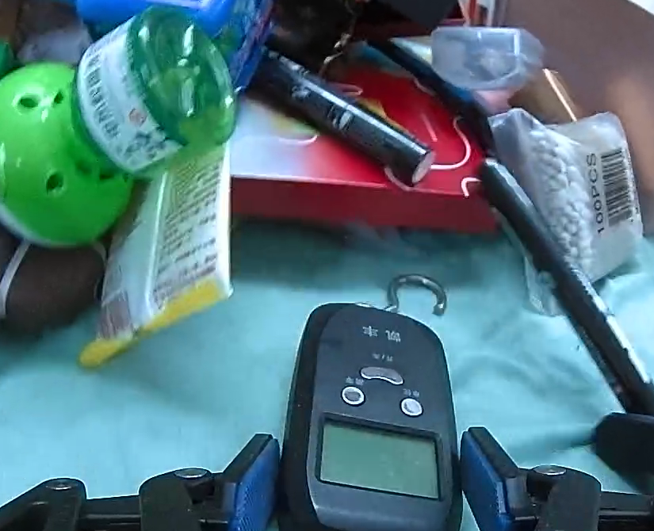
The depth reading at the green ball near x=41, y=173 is 15.7 cm.
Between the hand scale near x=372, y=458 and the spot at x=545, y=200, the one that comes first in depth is the hand scale near x=372, y=458.
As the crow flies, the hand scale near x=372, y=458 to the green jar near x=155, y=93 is 10.6 cm.
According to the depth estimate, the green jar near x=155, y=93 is 14.3 cm from the camera.
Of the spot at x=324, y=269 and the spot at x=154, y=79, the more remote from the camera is the spot at x=324, y=269.
